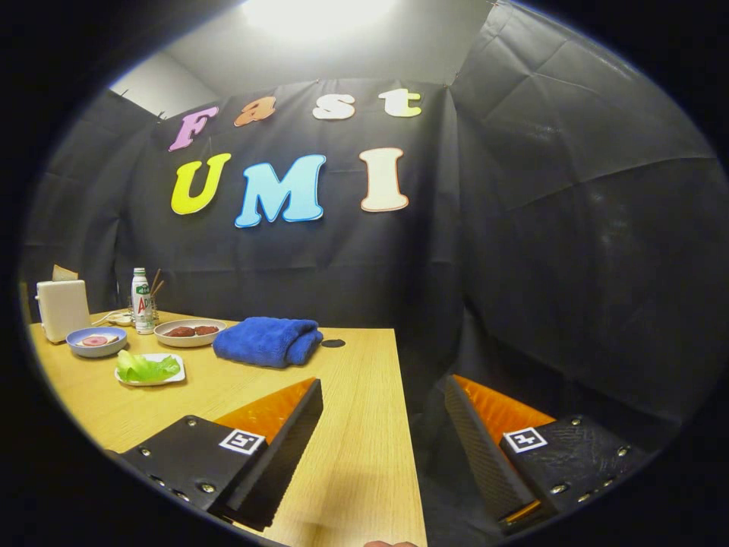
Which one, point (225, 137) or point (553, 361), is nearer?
point (553, 361)

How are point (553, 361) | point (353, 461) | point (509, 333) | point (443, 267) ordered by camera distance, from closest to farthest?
point (353, 461), point (553, 361), point (509, 333), point (443, 267)

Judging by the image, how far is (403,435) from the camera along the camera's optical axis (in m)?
0.233

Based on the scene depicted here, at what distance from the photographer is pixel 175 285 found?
0.870 metres

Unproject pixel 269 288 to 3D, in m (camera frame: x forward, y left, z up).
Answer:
(0.833, 0.335, -0.057)

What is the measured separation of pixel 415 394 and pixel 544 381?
47.6 cm

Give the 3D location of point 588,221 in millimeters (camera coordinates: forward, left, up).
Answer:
(348, -462, 134)

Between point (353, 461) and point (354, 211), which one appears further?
point (354, 211)

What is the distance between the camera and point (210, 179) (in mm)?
860

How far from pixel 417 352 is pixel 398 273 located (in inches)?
12.28

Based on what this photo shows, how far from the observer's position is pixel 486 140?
61.4 centimetres

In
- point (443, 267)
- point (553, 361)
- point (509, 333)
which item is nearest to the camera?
point (553, 361)

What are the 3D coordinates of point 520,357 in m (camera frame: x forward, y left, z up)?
(0.503, -0.390, -0.241)

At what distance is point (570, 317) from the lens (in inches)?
15.19

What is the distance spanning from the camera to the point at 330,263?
81.3 cm

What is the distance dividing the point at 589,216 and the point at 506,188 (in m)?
0.272

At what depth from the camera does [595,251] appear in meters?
0.337

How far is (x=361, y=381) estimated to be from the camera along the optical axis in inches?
15.53

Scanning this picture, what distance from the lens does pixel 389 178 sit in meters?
0.779

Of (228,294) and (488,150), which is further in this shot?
(228,294)

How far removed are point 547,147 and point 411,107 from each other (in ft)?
1.932

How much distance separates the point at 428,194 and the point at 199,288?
3.179 ft

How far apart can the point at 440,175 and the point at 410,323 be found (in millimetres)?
578
